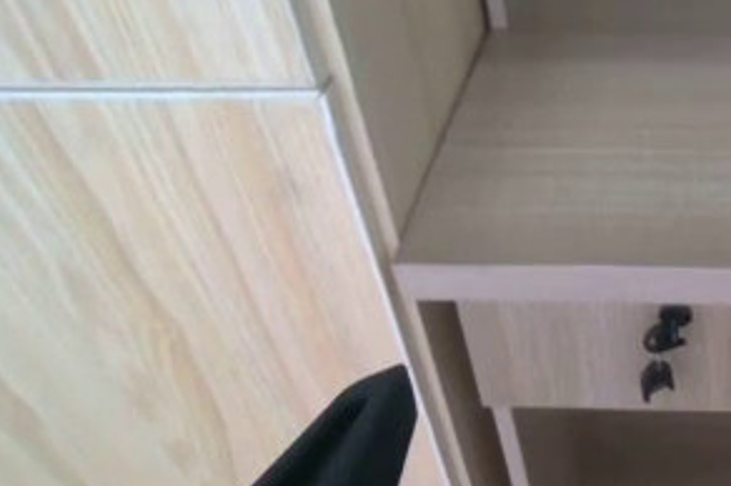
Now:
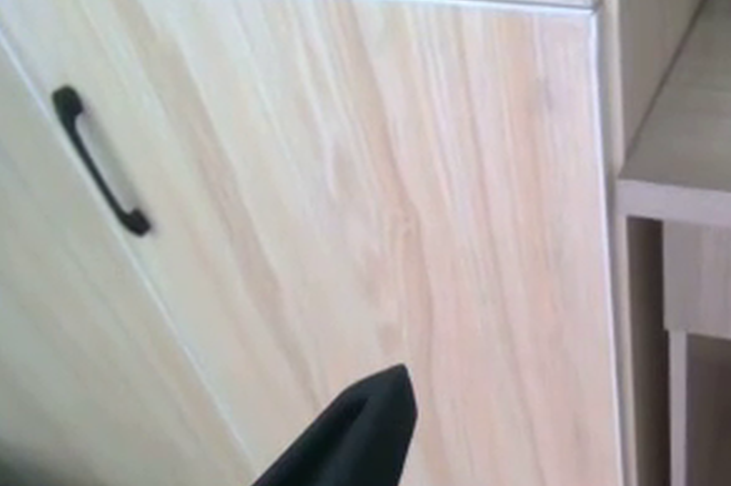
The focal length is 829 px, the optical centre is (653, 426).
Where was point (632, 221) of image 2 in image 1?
[422, 306]
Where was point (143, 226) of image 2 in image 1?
out of view
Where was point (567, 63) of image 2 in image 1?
[304, 149]
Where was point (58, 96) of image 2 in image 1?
out of view
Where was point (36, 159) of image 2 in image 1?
out of view
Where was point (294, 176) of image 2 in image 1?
[19, 299]
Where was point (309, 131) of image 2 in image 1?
[23, 249]
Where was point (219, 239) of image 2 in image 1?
out of view
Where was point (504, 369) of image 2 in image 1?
hidden
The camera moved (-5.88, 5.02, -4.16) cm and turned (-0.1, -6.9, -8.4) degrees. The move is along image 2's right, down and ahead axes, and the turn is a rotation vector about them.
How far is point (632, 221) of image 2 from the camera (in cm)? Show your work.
Match in image 1: (422, 306)
Lens distortion: small
With the camera's turn undone = (422, 306) rotated by (0.1, 6.9, 8.4) degrees = (546, 283)
Disparity in x = 546 - 632 = -86 px
Pixels from centre = 546 - 653 = -107 px
Depth = (focal length · move right - pixels from centre · move ahead) / disparity = (829 · (-5.88) - (-107) · (-4.16)) / (-86) = (-4874.52 - 445.12) / (-86) = -5319.64 / (-86) = 61.9 cm
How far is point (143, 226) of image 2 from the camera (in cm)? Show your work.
Match in image 1: out of view, so can't triangulate
Estimated depth ≈ 68.8 cm
